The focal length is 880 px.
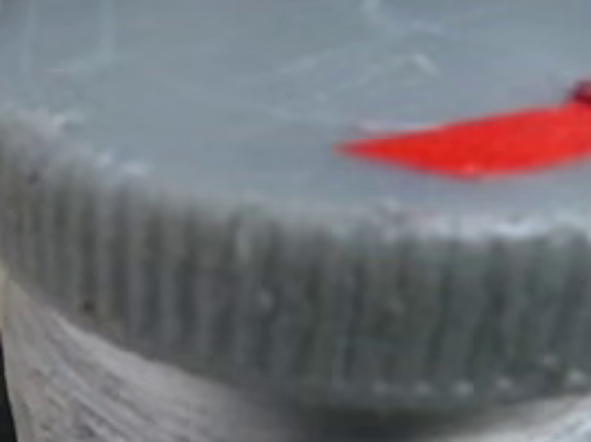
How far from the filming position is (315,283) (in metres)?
0.049

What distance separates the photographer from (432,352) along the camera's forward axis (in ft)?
0.164

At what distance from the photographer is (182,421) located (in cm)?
5.2

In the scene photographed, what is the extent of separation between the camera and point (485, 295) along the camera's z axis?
0.049 metres

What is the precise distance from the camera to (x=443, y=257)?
0.048 meters

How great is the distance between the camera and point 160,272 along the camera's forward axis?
0.049 m

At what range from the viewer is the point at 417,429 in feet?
0.172

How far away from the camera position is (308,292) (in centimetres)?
4.9
